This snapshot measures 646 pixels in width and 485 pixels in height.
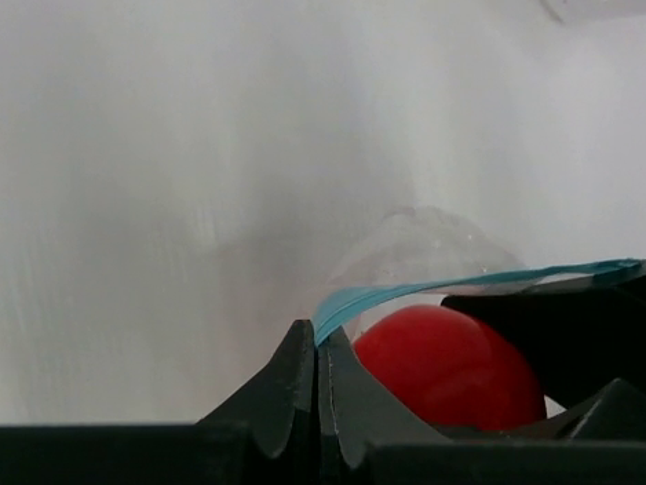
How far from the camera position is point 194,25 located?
0.872ft

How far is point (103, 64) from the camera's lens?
0.242 m

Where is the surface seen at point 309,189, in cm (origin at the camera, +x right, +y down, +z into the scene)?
(-0.7, -2.8, 29.2)

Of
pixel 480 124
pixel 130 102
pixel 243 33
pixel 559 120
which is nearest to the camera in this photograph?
pixel 130 102

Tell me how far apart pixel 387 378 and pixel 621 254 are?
34.1 centimetres

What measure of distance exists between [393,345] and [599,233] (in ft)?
1.013

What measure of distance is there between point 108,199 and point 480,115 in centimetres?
24.5

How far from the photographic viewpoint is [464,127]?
355mm

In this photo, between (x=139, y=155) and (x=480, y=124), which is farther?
(x=480, y=124)

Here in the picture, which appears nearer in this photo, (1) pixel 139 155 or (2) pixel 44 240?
(2) pixel 44 240

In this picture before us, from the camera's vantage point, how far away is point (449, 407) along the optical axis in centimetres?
17.4

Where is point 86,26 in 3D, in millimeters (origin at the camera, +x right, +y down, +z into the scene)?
(-105, -96, 240)

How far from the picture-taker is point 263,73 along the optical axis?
11.15 inches

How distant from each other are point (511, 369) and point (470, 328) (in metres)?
0.020

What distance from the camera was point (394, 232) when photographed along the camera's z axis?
12.58 inches

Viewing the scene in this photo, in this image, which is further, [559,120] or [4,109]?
[559,120]

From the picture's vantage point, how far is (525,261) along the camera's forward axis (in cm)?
37.6

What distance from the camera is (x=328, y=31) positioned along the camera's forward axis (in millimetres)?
306

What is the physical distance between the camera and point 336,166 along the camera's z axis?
30.2cm

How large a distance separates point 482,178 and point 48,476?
0.356 meters

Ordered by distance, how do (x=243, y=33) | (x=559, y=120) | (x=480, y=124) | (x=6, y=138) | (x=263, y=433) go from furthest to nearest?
1. (x=559, y=120)
2. (x=480, y=124)
3. (x=243, y=33)
4. (x=6, y=138)
5. (x=263, y=433)

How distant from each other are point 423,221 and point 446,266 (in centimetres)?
3.3

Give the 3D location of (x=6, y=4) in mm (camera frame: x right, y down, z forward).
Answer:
(-132, -99, 224)
